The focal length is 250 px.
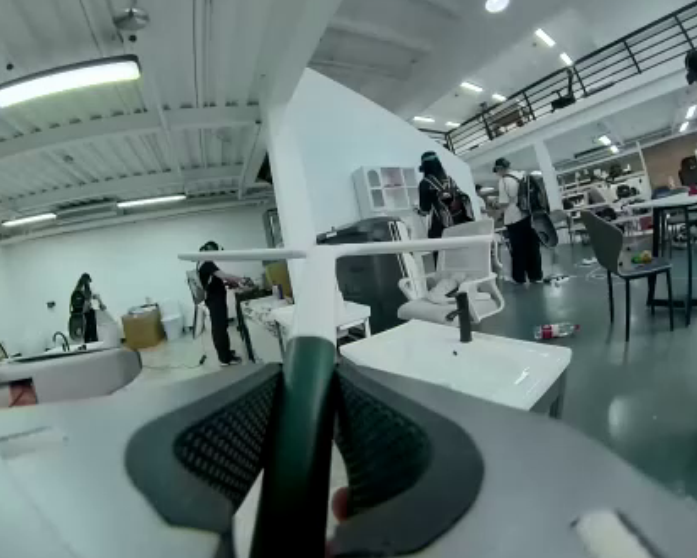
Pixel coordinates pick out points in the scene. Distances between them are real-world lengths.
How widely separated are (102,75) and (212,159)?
2679 mm

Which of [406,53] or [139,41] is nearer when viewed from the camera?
[139,41]

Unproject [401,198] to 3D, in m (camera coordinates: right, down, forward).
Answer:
(0.783, -1.130, 3.533)

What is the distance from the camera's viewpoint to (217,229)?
4.783 m

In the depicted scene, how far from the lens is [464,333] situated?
0.921 meters

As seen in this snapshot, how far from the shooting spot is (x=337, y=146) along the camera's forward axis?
3.220 m

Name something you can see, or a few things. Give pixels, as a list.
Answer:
- green handle (296, 472)
- white blade (332, 256)

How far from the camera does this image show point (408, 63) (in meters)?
5.911

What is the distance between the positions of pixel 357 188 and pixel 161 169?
3.177 m

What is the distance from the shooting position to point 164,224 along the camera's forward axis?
4205mm

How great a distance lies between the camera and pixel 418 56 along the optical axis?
5.659 meters

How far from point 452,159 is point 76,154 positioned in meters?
6.073

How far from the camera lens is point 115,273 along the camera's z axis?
3801 mm

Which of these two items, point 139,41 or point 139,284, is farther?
point 139,284

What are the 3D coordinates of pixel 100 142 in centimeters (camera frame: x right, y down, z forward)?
(-293.2, -155.1, 190.7)

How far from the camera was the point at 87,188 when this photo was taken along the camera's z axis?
8.827ft

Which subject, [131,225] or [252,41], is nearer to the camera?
[252,41]

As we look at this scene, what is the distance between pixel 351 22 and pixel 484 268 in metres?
6.198
